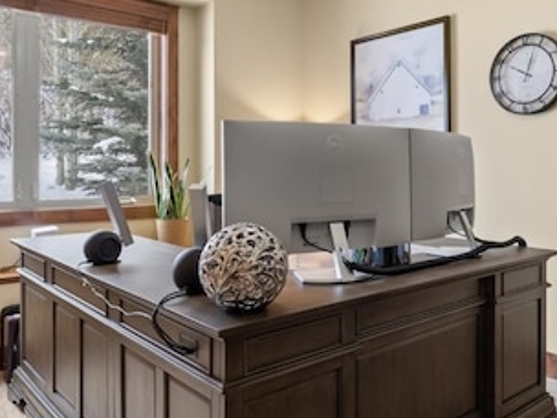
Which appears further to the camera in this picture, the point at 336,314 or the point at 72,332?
the point at 72,332

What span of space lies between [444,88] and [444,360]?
201 centimetres

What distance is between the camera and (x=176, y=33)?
423cm

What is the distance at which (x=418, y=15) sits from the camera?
3.59 m

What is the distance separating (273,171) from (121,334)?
27.4 inches

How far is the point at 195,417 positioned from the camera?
147 centimetres

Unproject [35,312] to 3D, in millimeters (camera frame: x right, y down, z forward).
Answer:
(-1063, 450, 2609)

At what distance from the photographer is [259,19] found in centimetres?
435

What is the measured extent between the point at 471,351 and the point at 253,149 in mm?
1171

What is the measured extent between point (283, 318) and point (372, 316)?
0.40 metres

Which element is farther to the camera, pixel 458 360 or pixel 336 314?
pixel 458 360

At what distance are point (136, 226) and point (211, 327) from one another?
115 inches

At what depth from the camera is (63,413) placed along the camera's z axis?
2.32 meters

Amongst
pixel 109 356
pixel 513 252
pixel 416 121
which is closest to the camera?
pixel 109 356

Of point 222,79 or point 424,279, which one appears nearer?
point 424,279

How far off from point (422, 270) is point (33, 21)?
3.06 m

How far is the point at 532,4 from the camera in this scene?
2.94 m

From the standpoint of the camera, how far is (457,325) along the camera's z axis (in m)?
2.01

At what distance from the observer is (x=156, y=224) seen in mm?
4077

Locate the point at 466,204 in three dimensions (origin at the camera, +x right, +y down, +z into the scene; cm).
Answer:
(78, -2, 221)

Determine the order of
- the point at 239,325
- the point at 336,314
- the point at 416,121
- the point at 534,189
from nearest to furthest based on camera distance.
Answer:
1. the point at 239,325
2. the point at 336,314
3. the point at 534,189
4. the point at 416,121

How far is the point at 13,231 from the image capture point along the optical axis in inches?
142

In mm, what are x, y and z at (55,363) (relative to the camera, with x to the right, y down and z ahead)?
(-892, 621, 2400)
